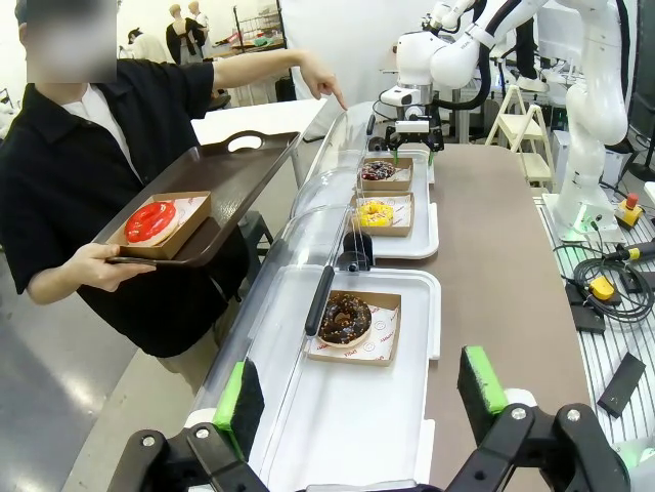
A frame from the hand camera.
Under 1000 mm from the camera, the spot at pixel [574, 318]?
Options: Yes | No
Yes

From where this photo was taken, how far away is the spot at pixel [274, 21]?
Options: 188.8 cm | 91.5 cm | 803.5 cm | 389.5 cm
389.5 cm

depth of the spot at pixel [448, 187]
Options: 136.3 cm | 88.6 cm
88.6 cm

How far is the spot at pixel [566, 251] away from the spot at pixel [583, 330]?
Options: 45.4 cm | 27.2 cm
27.2 cm

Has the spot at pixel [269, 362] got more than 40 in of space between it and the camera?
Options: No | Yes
No

